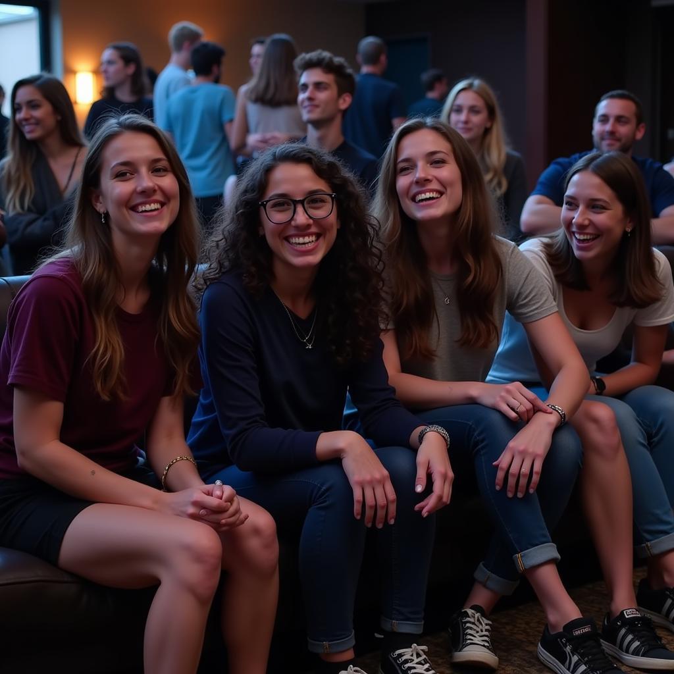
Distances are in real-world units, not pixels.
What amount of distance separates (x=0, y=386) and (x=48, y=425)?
17 centimetres

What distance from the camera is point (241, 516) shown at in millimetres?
1852

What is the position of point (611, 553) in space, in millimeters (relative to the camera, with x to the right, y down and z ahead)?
(626, 495, 2285)

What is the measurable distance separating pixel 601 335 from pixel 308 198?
98 cm

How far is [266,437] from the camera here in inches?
79.6

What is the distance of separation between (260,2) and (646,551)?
8.36 m

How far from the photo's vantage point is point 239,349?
2.09 metres

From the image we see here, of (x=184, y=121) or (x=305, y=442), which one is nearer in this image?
(x=305, y=442)

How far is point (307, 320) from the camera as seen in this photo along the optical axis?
221cm

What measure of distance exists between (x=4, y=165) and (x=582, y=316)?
2.20 metres

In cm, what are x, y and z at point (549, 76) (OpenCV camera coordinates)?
(135, -166, 638)

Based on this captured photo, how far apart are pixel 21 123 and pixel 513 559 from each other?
249 centimetres

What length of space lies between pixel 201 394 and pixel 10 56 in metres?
6.80

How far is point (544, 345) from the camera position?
2.49 metres

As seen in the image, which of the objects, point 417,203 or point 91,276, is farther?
point 417,203

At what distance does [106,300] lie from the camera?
197 cm

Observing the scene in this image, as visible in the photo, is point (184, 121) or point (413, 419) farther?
point (184, 121)

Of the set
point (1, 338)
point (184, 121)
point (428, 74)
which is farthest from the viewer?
point (428, 74)

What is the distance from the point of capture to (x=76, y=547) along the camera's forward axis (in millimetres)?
1813

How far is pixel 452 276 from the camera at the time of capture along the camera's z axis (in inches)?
98.0

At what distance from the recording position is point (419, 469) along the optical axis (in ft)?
6.74

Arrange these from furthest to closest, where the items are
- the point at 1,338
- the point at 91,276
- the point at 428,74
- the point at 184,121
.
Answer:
the point at 428,74 > the point at 184,121 > the point at 1,338 > the point at 91,276

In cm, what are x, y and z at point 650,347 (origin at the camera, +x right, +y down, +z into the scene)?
(85, 3, 271)
